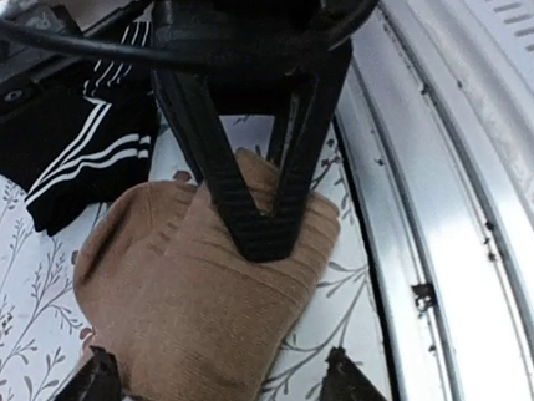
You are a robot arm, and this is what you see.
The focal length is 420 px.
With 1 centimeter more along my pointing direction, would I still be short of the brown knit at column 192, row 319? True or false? true
